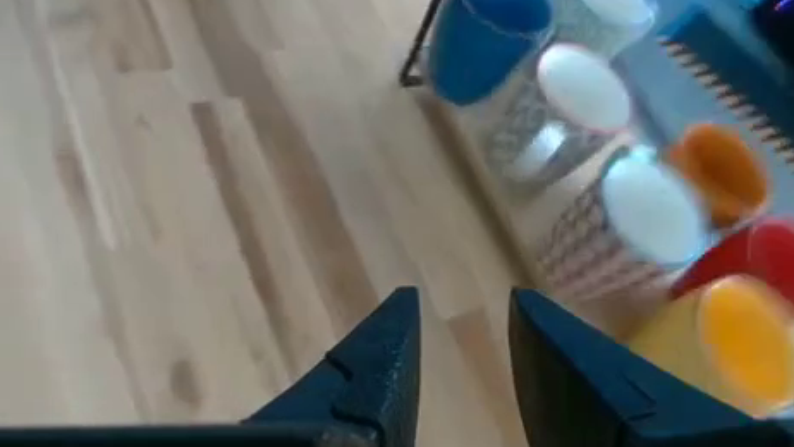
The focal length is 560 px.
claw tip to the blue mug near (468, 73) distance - 38 centimeters
